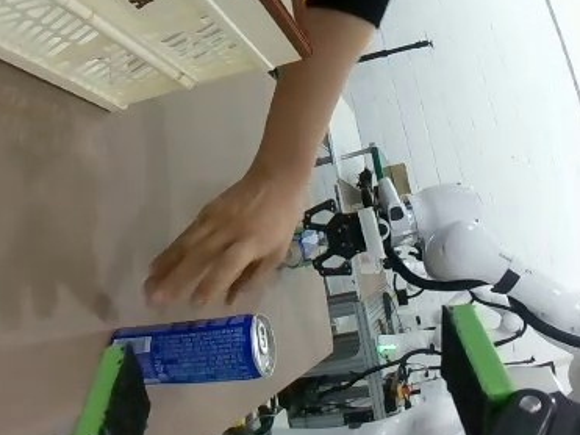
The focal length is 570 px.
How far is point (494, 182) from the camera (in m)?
3.683
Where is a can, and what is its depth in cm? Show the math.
Pixel: (227, 349)
Endpoints: (191, 320), (198, 383)
Span in the image = sqrt((198 - 191)^2 + (383 - 320)^2) = 63 px
Actual span ≈ 5.0 cm
Depth = focal length * actual span / span in the image = 570 * 5.0 / 63 = 45.2 cm
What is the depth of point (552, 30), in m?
3.538
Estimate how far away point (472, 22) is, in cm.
378.9
